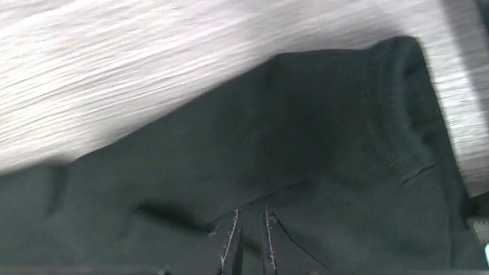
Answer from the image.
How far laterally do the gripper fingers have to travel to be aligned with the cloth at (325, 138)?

The side offset from the fingertips to the cloth at (325, 138) works out to 32 millimeters right.

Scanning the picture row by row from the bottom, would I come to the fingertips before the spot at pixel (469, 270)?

No.

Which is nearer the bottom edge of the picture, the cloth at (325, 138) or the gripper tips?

The gripper tips are nearer the bottom of the picture than the cloth at (325, 138).

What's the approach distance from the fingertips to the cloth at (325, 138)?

In the gripper's forward direction, the gap from the tips to the cloth at (325, 138) measures 26 millimeters.

